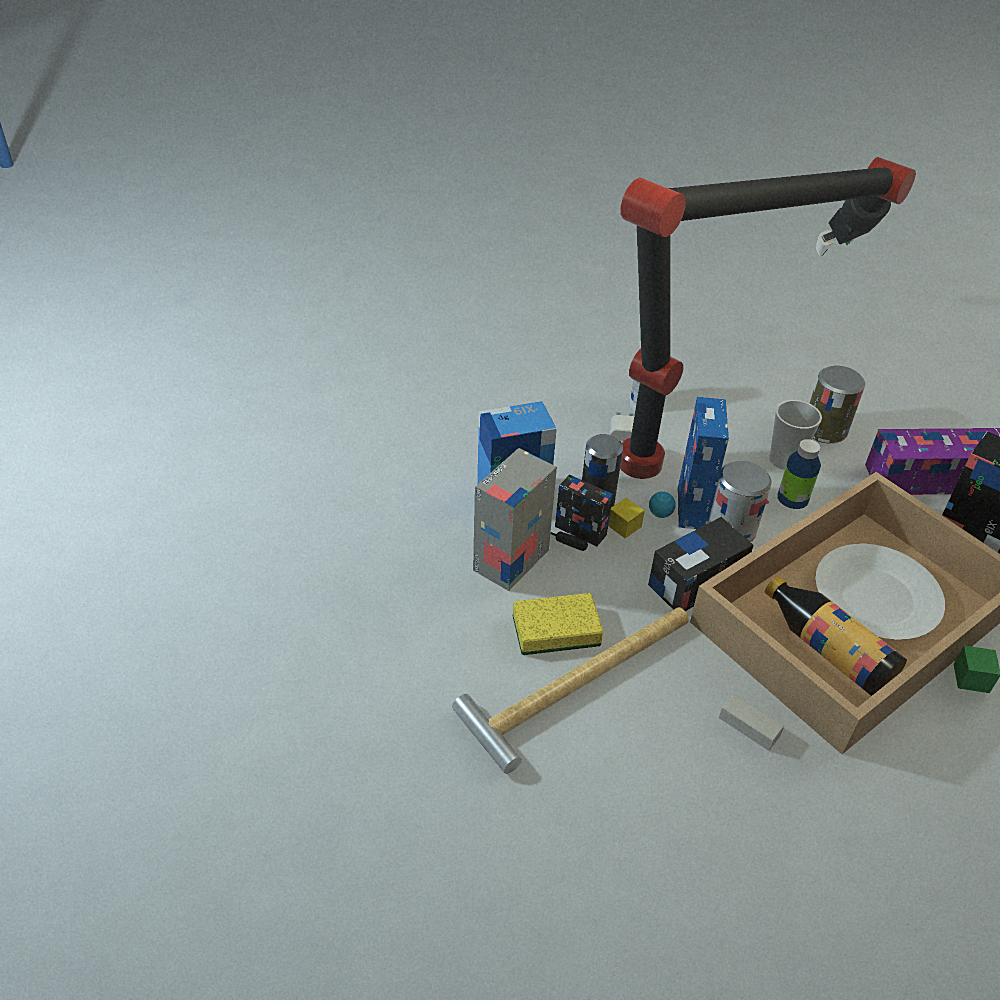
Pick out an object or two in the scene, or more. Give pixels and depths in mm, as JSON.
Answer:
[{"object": "block", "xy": [751, 722], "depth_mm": 1253}, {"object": "box", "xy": [583, 510], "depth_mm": 1460}]

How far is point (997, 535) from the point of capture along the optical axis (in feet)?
4.806

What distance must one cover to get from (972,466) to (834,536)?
0.699 feet

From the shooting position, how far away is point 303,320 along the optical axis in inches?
74.12

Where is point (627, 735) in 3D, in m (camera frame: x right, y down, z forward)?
(0.158, 0.292, 1.261)

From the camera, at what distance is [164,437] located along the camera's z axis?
5.360ft

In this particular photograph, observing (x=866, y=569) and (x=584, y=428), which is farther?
(x=584, y=428)

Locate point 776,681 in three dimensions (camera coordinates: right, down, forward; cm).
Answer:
(35.2, 23.1, 129.5)

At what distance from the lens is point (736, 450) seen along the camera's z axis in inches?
65.27

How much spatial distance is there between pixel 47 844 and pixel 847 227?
57.55 inches

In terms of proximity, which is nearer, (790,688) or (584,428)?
(790,688)

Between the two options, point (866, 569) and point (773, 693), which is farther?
point (866, 569)

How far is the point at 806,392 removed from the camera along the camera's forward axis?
1.776 metres

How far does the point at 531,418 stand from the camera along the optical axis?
1454 millimetres

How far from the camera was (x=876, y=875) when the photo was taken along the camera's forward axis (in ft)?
3.739

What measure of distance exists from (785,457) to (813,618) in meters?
0.358

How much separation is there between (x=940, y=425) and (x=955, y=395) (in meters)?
0.100

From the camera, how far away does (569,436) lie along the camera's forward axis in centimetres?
166.9
